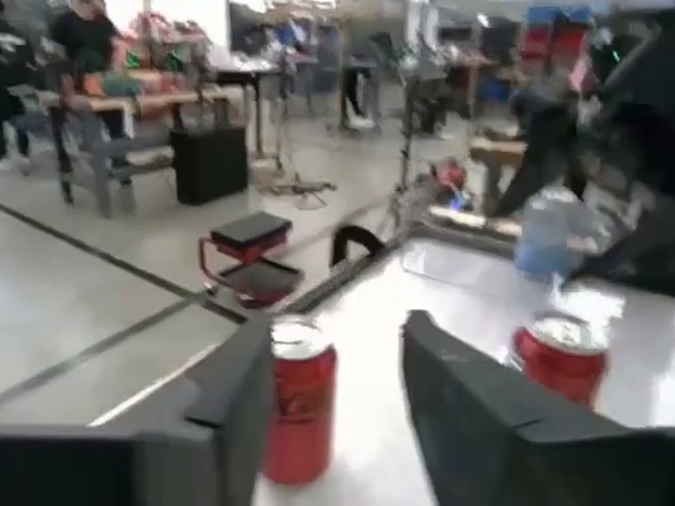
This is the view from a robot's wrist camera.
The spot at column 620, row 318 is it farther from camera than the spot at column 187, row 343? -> Nope.
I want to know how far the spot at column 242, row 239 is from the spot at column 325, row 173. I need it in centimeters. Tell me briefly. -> About 209 cm, straight-line.
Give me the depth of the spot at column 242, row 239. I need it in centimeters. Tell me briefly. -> Roughly 222 cm.
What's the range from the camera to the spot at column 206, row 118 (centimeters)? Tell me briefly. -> 383 cm from the camera.
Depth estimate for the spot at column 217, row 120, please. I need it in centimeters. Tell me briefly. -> Depth: 377 cm.
